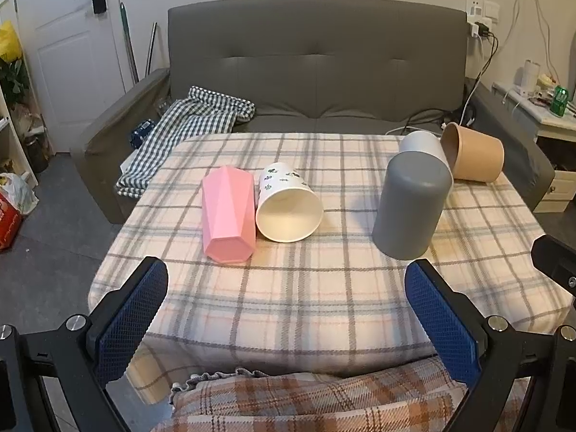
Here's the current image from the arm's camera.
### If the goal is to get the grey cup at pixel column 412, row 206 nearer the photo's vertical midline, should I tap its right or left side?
right

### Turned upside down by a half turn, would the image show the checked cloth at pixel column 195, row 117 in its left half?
no

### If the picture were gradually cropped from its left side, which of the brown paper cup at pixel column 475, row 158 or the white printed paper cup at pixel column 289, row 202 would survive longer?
the brown paper cup

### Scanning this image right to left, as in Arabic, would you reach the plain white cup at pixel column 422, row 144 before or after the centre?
before

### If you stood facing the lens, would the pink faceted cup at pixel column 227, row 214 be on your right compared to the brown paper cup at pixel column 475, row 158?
yes

